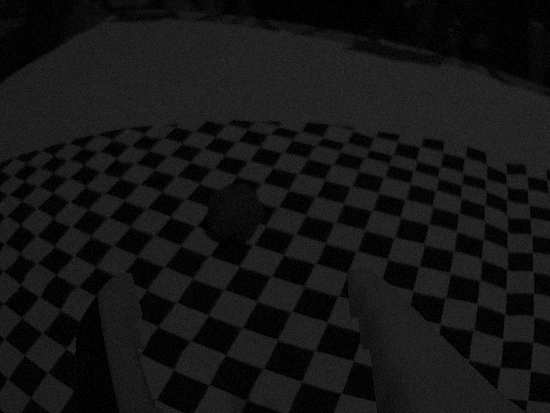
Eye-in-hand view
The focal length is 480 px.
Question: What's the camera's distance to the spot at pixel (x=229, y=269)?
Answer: Maybe 271 mm.

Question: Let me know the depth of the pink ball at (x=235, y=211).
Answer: Depth: 272 mm.

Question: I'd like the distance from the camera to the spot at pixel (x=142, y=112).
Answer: I'd say 409 mm.

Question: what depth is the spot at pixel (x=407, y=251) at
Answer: Maybe 291 mm.

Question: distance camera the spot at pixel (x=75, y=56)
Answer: 528 mm, roughly.

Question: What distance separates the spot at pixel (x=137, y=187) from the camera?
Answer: The camera is 324 mm from the spot at pixel (x=137, y=187).

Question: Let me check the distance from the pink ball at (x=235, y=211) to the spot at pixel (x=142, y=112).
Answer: My estimate is 198 mm.

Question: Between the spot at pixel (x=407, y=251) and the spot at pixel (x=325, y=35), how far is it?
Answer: About 398 mm, straight-line.

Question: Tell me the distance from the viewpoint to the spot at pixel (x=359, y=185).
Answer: I'd say 341 mm.

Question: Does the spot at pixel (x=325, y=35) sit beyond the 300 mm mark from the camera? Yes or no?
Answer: yes

